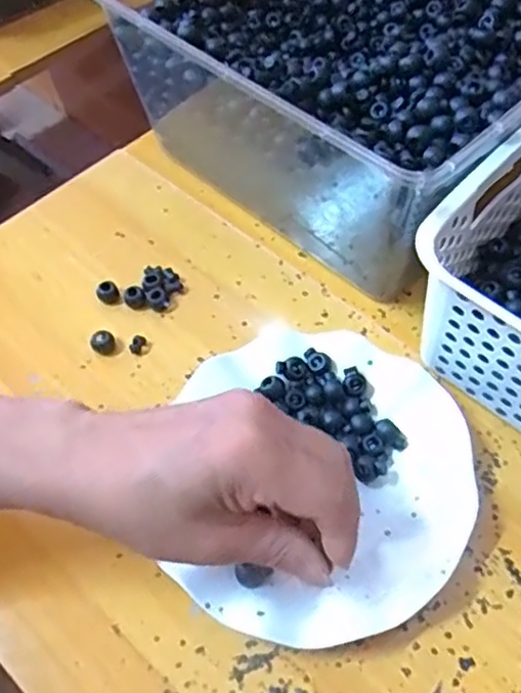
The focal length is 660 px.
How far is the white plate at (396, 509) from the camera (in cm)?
39.1
